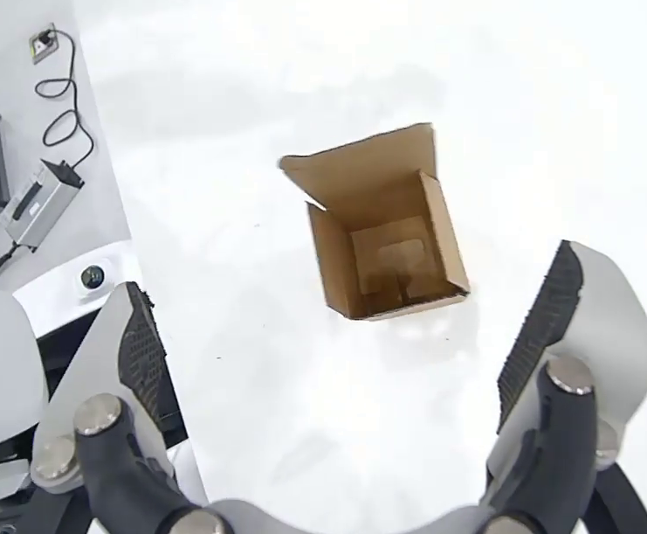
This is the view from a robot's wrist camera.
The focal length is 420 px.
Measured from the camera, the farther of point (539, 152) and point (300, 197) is point (300, 197).
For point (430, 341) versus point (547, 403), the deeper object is point (430, 341).
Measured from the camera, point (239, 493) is 14.7 inches away.
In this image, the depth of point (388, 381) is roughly 13.6 inches.
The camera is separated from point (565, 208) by 12.6 inches.
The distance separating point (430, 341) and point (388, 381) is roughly 1.9 inches.
